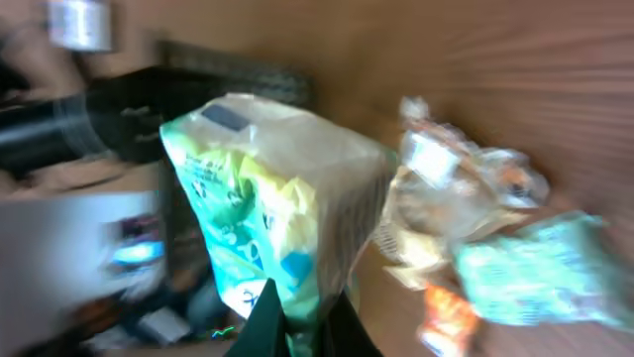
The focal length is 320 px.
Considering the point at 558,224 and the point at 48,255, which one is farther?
the point at 48,255

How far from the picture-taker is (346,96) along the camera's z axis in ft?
1.665

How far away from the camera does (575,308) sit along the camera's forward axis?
9.00 inches

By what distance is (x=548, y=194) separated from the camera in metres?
0.265

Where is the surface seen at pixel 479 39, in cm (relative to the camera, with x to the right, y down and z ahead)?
(16.2, -13.5, 31.2)

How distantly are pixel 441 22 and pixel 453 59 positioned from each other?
47 millimetres

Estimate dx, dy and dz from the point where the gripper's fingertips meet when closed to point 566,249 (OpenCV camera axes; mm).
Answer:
(186, 18, 140)

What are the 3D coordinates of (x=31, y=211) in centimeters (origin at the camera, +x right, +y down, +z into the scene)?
(-180.3, 22.0, 202.7)

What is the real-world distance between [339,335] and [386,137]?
387 millimetres

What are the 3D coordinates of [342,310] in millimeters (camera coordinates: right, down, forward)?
(6, 31, 74)

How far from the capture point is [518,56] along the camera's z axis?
0.923 ft

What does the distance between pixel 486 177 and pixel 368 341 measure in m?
0.258

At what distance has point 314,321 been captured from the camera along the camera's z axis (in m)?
0.066

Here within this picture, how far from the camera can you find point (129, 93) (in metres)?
0.266

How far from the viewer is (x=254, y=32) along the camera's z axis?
0.858m

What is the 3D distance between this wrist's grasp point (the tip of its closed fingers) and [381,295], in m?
0.389

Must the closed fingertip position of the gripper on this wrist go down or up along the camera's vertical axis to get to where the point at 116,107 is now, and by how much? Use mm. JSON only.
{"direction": "up", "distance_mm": 90}

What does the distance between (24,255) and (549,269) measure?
2.781 m

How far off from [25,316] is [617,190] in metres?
3.011

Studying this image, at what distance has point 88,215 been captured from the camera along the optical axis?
2171 mm

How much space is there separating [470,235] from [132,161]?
30.9 centimetres

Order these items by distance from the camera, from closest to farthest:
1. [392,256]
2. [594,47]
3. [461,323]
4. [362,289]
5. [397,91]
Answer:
[594,47] < [461,323] < [392,256] < [397,91] < [362,289]

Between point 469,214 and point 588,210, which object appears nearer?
point 588,210

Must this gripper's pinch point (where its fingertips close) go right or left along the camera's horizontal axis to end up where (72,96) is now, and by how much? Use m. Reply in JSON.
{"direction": "left", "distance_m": 0.200}

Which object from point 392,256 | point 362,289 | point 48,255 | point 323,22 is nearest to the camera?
point 392,256

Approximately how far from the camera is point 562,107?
0.835ft

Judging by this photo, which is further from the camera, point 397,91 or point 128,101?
point 397,91
